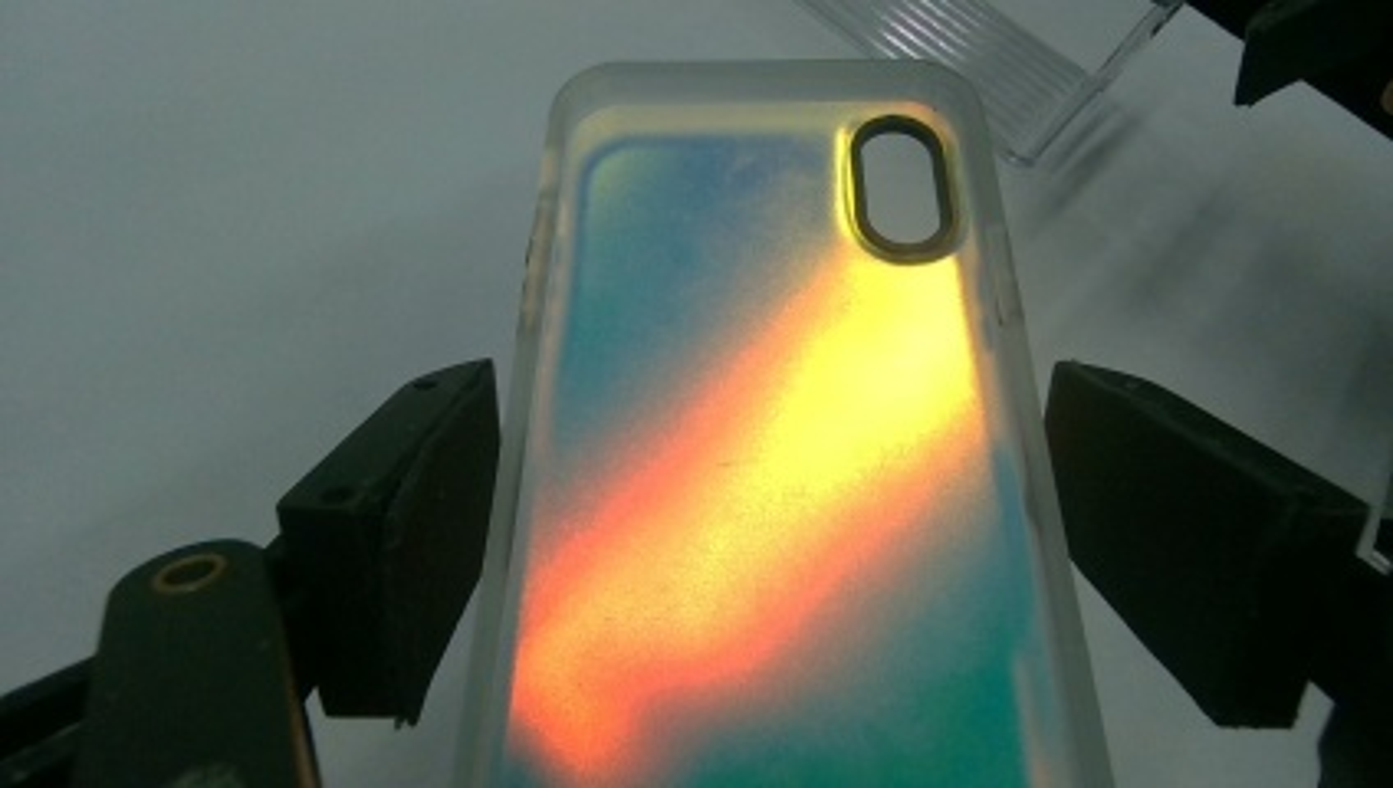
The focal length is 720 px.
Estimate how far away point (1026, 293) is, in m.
0.246
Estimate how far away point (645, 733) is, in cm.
7.6
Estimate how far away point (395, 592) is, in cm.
7.0
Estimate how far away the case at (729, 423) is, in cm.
9.0
